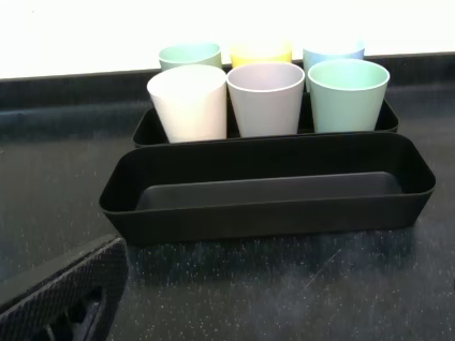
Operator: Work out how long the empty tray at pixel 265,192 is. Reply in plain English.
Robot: Measured end to end, the empty tray at pixel 265,192 is approximately 26.6 cm.
